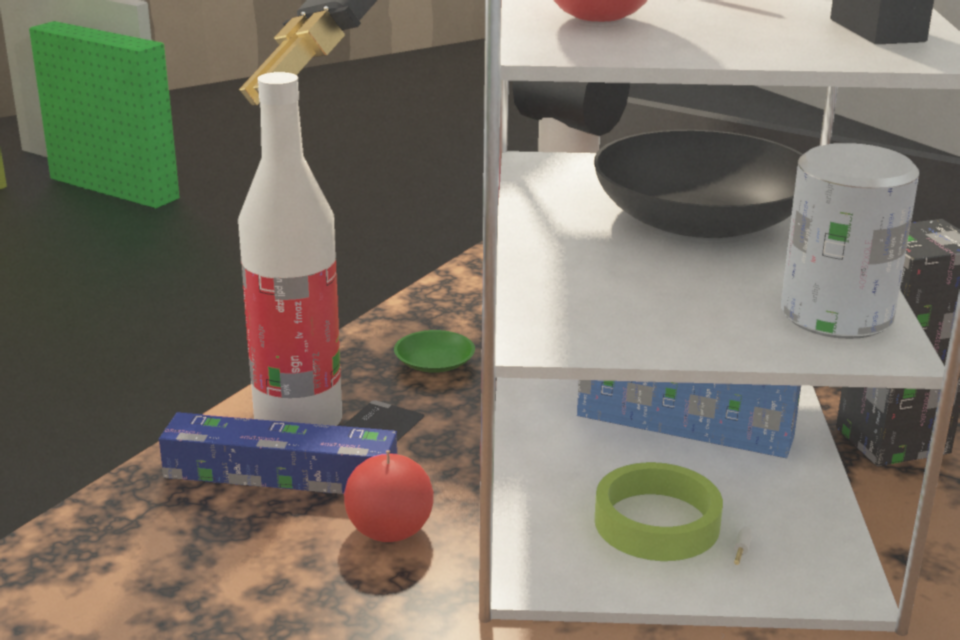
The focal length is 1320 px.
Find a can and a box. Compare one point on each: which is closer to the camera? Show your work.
Can: pixel (848, 239), depth ≈ 81.7 cm
Box: pixel (268, 452), depth ≈ 102.9 cm
Comparison: 81.7 < 102.9
Closer: can
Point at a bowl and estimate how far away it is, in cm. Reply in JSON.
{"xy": [434, 350], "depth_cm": 124.5}
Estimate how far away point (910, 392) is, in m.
1.054
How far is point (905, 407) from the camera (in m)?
1.059
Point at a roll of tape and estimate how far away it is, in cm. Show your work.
Location: (658, 536)
Edges: (595, 506), (721, 517)
Size in the image = sqrt((721 - 595)^2 + (517 - 506)^2) = 126 px
True size ≈ 9.1 cm
Depth = focal length * true size / size in the image = 1320 * 9.1 / 126 = 95.3 cm
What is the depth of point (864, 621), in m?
0.893
